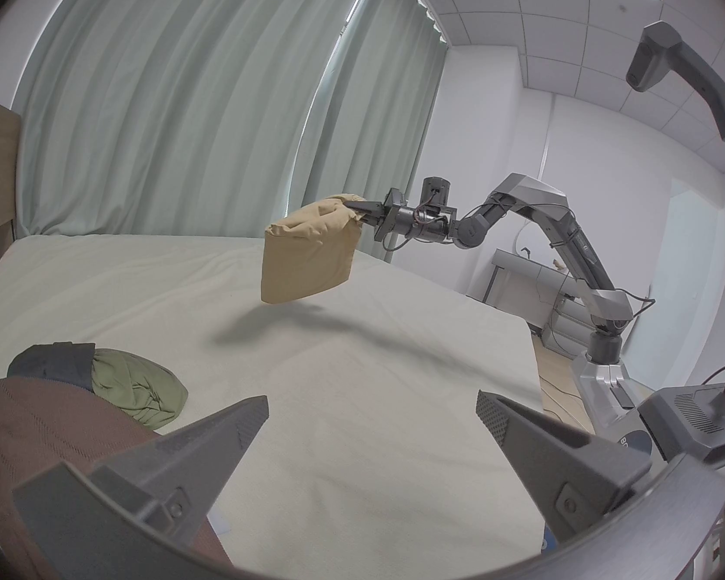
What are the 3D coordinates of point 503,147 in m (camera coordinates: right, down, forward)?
(1.435, -1.457, 1.817)

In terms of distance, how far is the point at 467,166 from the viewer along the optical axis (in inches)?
75.21

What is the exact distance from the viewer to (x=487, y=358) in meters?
0.574

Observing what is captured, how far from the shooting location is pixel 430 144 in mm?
2017

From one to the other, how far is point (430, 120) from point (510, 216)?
1392 mm

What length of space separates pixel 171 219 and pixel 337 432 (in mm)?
1180

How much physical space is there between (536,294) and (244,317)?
2.880 m

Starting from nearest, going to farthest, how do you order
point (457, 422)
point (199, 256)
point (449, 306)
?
point (457, 422) < point (199, 256) < point (449, 306)

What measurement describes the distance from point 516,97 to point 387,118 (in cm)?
172.2

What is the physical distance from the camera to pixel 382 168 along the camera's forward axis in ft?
5.928

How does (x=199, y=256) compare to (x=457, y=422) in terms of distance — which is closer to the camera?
(x=457, y=422)

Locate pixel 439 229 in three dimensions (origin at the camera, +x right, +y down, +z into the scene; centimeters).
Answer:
(14.3, -11.3, 39.9)

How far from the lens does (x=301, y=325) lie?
50.0cm

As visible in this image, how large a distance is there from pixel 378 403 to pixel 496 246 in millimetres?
2630

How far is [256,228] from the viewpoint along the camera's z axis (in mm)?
1247

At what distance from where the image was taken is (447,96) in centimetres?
182.1

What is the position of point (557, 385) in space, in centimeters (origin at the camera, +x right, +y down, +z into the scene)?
(146.6, 72.9, 127.8)

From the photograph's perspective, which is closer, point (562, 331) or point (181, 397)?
point (181, 397)

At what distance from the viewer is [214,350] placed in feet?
1.105

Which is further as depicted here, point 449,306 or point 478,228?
point 449,306

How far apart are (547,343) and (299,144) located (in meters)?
2.799

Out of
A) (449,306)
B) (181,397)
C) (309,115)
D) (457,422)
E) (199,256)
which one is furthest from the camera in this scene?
(309,115)

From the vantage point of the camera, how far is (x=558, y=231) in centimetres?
32.0
